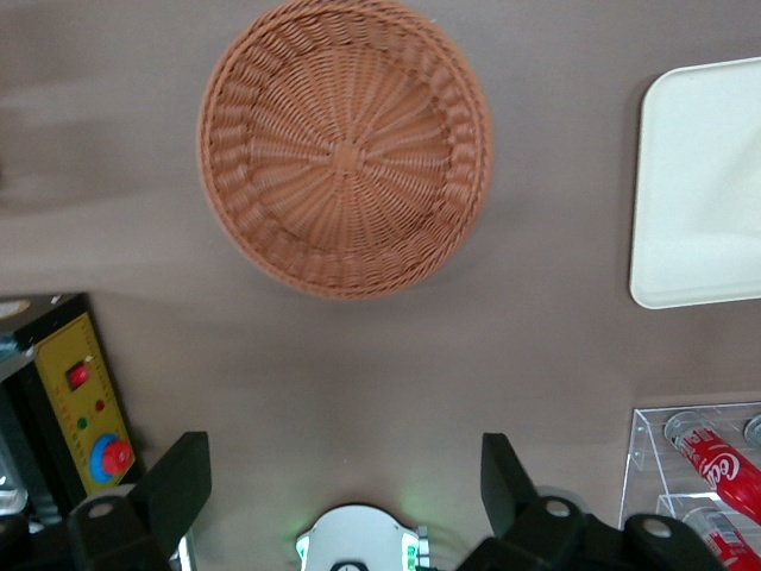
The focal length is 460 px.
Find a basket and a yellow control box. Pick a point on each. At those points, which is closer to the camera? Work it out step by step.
Basket: pixel (344, 149), depth: about 49.3 cm
Yellow control box: pixel (83, 391), depth: about 55.2 cm
Compare the depths: 49.3 < 55.2
Closer to the camera: basket
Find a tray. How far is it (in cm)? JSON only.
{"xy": [702, 192], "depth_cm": 51.2}
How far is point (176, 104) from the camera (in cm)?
49.2
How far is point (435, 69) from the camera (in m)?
0.441
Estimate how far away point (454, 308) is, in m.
0.572
